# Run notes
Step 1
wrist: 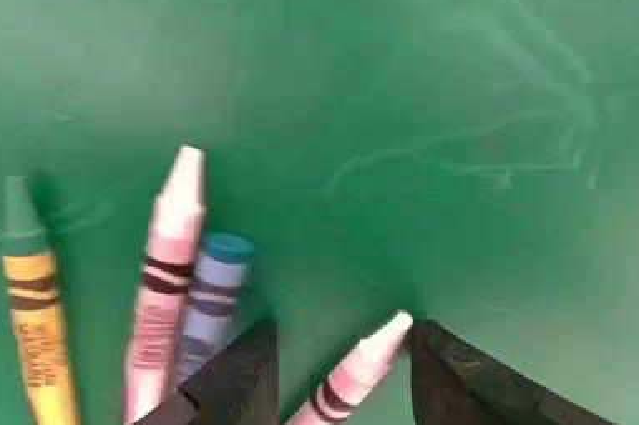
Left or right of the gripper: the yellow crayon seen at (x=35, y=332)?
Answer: Left
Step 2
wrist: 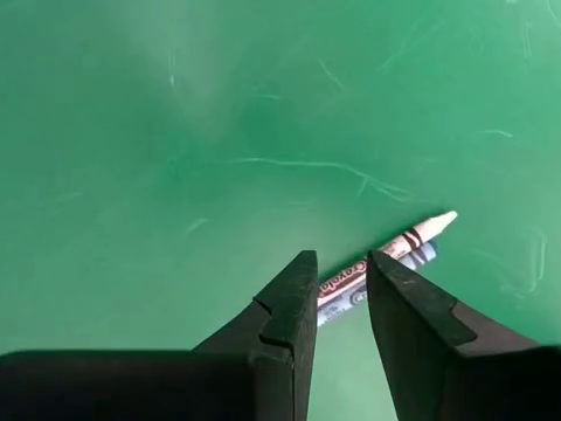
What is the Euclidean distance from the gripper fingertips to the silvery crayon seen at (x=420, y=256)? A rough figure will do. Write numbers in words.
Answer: Eight centimetres
